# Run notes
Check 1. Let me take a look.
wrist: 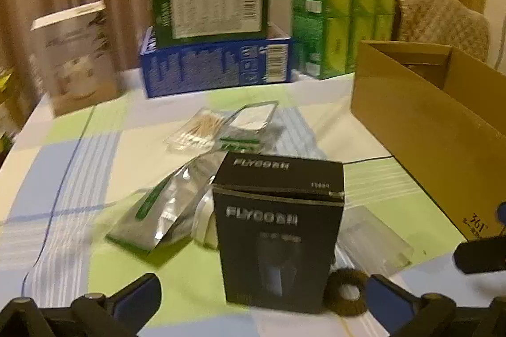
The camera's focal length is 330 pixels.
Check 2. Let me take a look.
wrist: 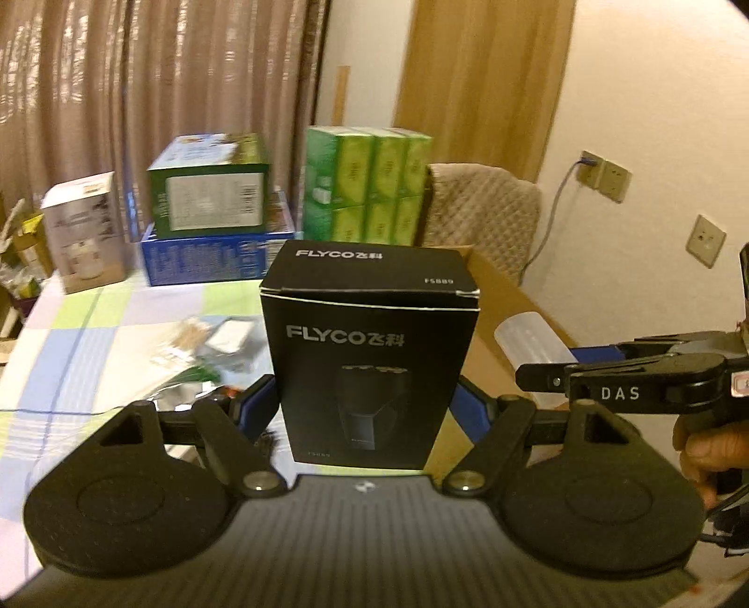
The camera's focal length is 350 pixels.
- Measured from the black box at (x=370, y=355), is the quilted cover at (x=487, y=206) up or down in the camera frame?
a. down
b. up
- b.
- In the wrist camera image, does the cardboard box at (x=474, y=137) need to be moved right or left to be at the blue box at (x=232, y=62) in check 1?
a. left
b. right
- a.
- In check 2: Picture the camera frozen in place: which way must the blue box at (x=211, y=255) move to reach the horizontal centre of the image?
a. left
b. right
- b.
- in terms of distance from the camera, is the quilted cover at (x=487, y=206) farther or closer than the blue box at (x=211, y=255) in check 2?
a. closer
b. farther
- b.
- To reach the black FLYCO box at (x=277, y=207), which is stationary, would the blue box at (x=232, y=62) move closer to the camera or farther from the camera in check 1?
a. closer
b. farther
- a.
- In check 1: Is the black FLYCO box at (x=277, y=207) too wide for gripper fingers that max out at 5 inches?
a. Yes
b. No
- b.
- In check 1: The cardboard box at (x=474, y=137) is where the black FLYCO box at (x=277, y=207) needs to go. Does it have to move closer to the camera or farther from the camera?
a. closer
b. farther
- b.
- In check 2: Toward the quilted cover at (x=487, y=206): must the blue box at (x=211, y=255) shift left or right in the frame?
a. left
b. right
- b.
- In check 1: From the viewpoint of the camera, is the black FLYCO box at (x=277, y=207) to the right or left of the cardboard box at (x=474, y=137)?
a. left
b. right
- a.
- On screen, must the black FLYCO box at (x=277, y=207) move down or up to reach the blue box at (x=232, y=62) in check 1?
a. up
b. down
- a.
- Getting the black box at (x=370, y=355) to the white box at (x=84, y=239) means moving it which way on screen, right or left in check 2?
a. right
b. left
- b.
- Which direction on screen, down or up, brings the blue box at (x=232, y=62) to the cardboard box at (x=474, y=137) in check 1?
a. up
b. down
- b.
